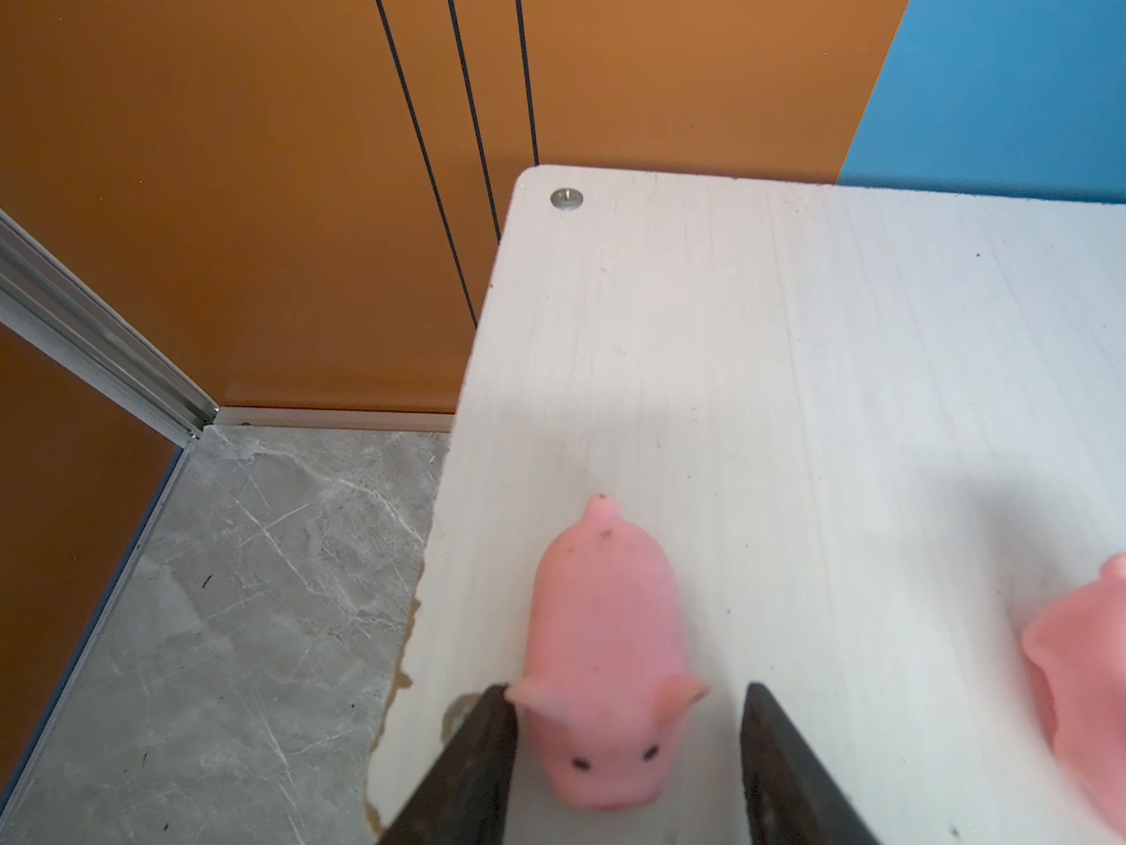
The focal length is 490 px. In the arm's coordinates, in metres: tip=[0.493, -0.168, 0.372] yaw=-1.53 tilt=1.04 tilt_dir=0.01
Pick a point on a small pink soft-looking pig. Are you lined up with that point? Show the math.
Small pink soft-looking pig: at (608, 689)
Where the gripper would land if lowered vertically: (623, 715)
Offset right in the image ~ -0.004 m
Offset up in the image ~ 0.002 m
Image right, in the arm's axes = (cos(yaw), sin(yaw)) = (cos(-1.53), sin(-1.53)) = (0.041, -0.999)
Image up, in the arm's axes = (-sin(yaw), cos(yaw)) = (0.999, 0.041)
Move = offset right * image right + offset up * image up = -0.004 * (0.041, -0.999) + 0.002 * (0.999, 0.041) = (0.002, 0.004) m
Goal = tip + move = (0.493, -0.168) + (0.002, 0.004) = (0.495, -0.164) m
Distance to move = sqrt(0.002**2 + 0.004**2) = 0.004 m
Lined up (within 0.02 m)? 0.004 < 0.02, so yes
